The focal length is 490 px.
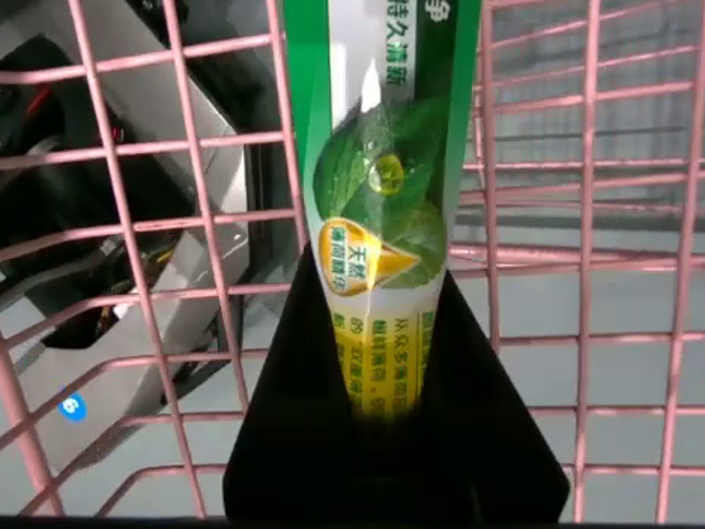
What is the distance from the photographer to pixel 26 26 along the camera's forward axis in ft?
1.748

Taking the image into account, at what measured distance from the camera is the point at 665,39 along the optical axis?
0.628m

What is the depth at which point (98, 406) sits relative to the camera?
0.665 m

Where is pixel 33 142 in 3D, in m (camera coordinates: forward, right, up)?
(0.612, -0.412, 0.158)

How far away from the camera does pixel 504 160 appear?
27.64 inches

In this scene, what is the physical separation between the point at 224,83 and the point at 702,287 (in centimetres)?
71.7

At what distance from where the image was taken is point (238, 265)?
586mm

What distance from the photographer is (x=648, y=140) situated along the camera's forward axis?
66.7 cm

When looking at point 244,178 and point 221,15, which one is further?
point 221,15

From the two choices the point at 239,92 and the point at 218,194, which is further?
the point at 239,92

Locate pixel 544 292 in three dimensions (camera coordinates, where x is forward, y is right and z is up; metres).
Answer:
(0.735, 0.274, -0.041)

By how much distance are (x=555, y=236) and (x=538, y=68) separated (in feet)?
0.743

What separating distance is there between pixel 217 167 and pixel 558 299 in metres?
0.507

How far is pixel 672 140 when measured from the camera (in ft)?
2.163

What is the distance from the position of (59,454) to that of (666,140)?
94.7cm

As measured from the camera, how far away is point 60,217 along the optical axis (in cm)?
61.7
